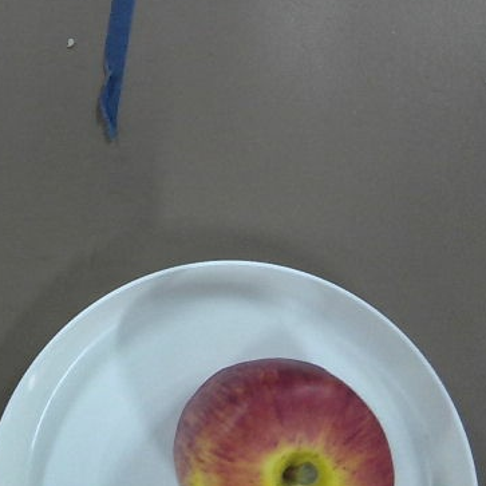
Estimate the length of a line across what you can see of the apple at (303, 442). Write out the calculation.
Real size ~ 6.9 cm
Endpoints: (174, 442), (387, 442)
Size in pixels = 387 - 174 = 213 px
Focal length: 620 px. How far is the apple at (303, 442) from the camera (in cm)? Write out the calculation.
Depth = focal length * real size / size in pixels = 620 * 6.9 / 213 = 20.1 cm
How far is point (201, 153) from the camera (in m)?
0.267
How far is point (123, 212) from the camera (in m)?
0.265
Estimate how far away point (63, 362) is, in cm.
24.2
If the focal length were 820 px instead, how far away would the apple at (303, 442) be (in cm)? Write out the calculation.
Depth = focal length * real size / size in pixels = 820 * 6.9 / 213 = 26.6 cm
